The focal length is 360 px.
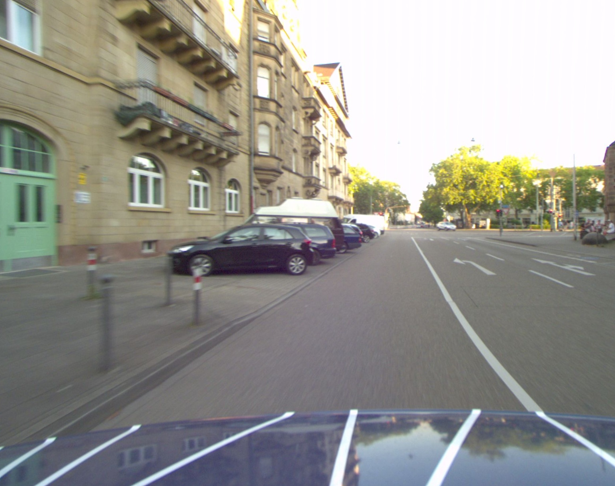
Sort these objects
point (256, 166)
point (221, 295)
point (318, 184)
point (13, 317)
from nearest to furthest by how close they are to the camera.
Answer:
1. point (13, 317)
2. point (221, 295)
3. point (256, 166)
4. point (318, 184)

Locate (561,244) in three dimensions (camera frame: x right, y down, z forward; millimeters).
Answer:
(16063, 136, 20917)

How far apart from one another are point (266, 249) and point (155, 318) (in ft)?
14.2

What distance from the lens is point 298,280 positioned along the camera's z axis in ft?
34.4

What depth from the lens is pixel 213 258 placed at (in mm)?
10019

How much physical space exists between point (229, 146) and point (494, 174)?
229ft

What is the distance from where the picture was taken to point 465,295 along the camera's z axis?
7.66 metres

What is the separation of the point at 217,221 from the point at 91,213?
6.72 m

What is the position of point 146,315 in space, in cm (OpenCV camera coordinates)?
(-268, 121, 667)

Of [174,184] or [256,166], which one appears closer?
[174,184]

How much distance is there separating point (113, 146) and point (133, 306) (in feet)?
22.8

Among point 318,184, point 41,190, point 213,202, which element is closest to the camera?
point 41,190

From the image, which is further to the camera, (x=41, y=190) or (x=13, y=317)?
(x=41, y=190)

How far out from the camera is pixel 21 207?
1138cm

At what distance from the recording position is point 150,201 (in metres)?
13.9

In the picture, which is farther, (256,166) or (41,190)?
(256,166)

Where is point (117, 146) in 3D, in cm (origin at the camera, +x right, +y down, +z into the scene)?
(-580, -303, 1206)

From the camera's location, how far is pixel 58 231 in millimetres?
10887

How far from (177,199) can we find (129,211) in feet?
8.43

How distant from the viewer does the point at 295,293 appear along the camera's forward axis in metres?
8.76

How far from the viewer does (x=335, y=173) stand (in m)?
47.1

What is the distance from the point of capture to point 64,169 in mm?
10917

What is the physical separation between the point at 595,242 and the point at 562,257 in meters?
7.38
